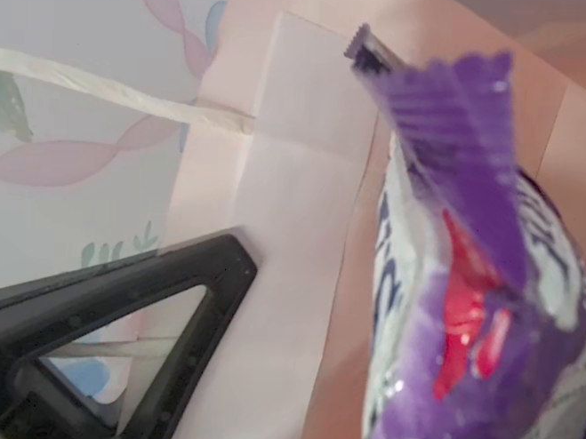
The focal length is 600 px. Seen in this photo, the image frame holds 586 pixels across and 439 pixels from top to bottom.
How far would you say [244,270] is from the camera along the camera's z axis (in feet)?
0.629

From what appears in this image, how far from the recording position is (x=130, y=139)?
570 mm

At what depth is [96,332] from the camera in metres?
0.197

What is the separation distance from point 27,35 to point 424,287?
19.16 inches

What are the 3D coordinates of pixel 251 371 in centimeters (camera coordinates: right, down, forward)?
(-1.1, 4.4, 19.7)

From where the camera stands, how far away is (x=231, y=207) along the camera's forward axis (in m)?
0.189

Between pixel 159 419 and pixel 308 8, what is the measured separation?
0.117m

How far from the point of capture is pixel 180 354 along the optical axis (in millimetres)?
189

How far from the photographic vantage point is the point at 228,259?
0.189 meters

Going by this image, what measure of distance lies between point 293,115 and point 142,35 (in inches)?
15.95

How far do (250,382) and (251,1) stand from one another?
0.353 feet

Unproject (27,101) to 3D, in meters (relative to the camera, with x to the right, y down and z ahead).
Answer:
(-0.192, -0.085, 0.514)

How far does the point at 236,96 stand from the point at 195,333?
0.066 m

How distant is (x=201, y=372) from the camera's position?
190 mm

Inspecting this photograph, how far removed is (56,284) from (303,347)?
0.072m

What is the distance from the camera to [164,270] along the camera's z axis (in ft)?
0.601

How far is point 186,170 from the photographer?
0.186m

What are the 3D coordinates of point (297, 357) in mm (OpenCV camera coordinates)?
(3, 42, 201)
